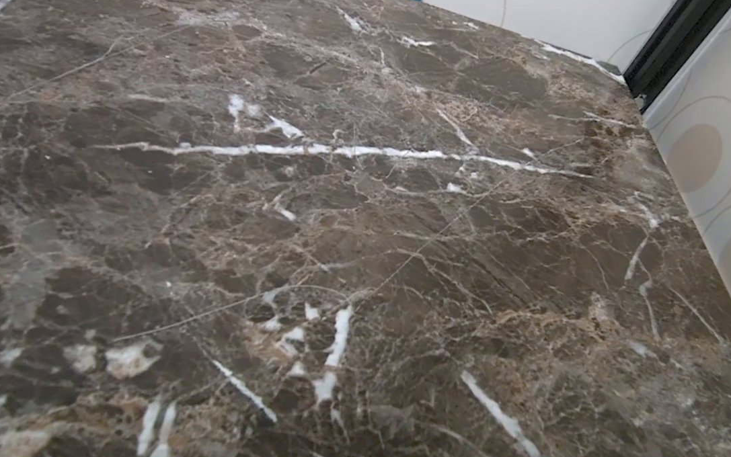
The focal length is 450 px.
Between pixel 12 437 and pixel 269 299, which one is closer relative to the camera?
pixel 12 437

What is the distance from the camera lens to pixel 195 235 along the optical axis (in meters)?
0.197

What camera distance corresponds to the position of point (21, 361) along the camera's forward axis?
156 millimetres

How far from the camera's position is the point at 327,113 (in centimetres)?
26.4

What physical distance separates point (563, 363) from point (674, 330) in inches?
3.12

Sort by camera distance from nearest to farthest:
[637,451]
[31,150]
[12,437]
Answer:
[12,437] < [637,451] < [31,150]

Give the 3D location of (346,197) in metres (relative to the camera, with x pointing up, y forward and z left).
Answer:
(0.015, 0.229, 0.008)

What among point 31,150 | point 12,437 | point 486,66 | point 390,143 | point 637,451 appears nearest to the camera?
point 12,437

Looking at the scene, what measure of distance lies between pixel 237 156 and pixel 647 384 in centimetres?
22.4

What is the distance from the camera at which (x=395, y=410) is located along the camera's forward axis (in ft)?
0.563

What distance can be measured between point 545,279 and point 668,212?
130mm

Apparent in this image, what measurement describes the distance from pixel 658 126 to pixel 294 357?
43.2 centimetres

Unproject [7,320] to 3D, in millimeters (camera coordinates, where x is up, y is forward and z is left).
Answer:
(-29, 162, 119)

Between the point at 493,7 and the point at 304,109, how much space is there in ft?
0.830

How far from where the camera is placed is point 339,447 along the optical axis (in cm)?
16.0

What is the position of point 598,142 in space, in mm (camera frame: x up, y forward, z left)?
(58, 316, -171)

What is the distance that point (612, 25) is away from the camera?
415 millimetres

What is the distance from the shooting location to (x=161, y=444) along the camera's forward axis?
149 millimetres

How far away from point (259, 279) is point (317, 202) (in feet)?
0.160

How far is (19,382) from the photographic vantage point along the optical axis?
0.499ft

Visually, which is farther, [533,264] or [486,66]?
[486,66]

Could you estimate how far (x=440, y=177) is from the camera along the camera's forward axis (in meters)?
0.254

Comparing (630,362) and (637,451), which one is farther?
(630,362)
